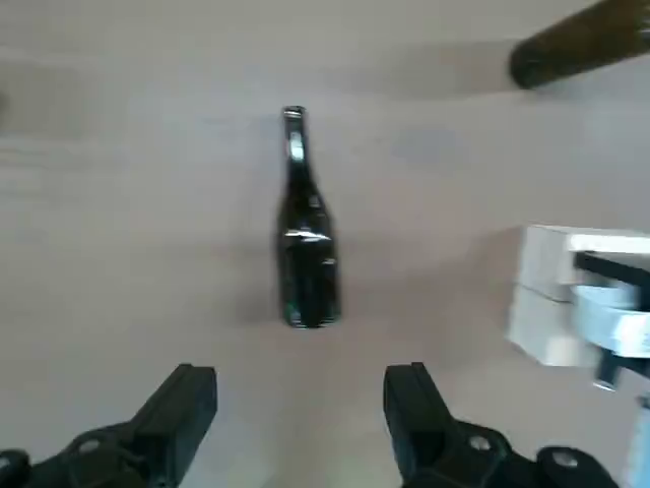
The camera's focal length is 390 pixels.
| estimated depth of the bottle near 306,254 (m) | 0.512 |
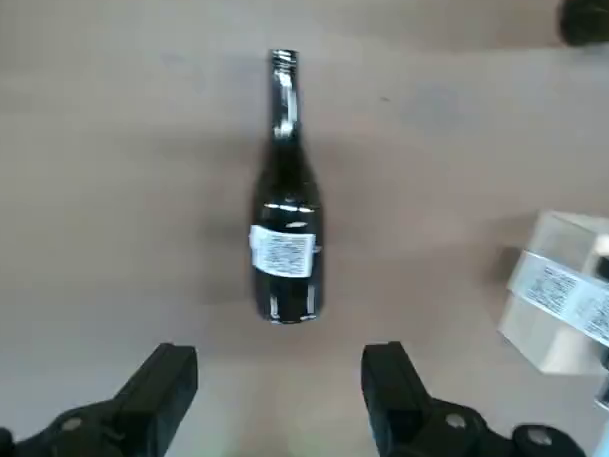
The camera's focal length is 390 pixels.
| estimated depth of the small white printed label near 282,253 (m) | 0.412 |
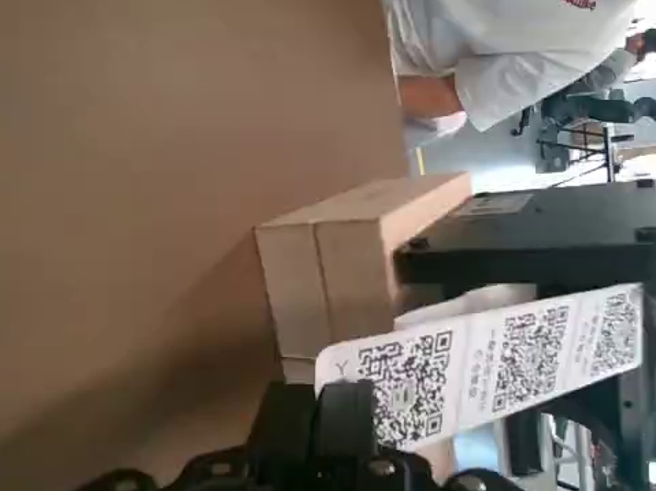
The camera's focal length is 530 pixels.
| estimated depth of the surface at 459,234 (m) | 0.343 |
